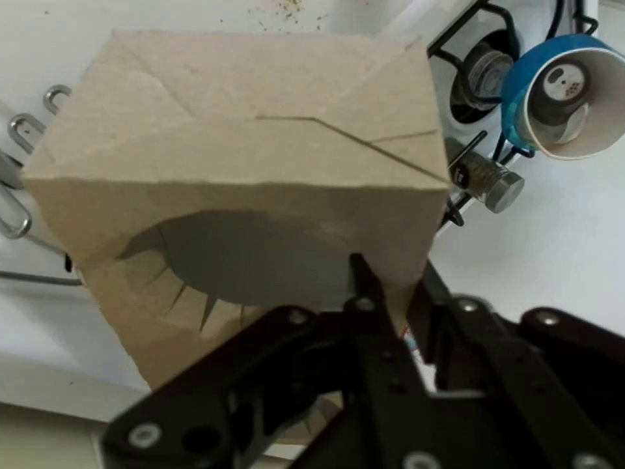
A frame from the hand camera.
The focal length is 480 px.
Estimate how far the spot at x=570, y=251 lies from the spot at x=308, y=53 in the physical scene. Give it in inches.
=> ~24.1 in
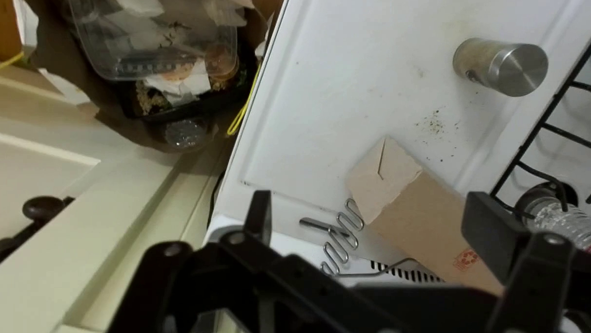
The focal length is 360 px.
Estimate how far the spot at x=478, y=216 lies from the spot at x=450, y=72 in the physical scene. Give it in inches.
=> ~11.4 in
